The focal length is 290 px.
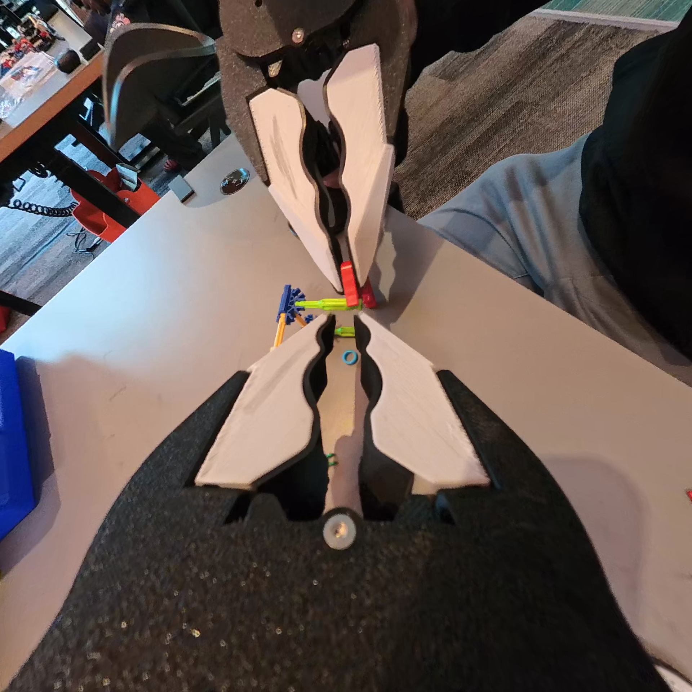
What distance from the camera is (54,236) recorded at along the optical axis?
6.690 feet

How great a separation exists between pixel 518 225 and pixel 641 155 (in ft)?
0.453

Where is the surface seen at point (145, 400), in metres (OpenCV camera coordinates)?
(-0.157, 0.043, 0.228)

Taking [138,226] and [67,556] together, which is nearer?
[67,556]

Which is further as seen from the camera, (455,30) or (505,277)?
(455,30)

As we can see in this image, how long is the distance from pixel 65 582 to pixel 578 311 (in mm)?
454

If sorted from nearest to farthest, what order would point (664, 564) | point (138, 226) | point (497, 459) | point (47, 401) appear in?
1. point (497, 459)
2. point (664, 564)
3. point (47, 401)
4. point (138, 226)

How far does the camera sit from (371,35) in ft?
0.406

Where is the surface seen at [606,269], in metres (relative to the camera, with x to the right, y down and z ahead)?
(0.243, -0.072, 0.271)

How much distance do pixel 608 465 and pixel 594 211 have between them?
0.260 metres

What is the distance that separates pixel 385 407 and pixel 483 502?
32 mm

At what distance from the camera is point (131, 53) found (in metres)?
0.257

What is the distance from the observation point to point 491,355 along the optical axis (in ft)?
0.520

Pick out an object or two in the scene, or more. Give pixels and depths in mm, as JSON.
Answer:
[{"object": "worktop", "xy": [487, 374], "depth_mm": 155}]

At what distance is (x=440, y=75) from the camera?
1.362 m

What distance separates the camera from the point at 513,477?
0.064m

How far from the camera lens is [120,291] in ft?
0.957

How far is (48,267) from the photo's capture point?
190.4cm
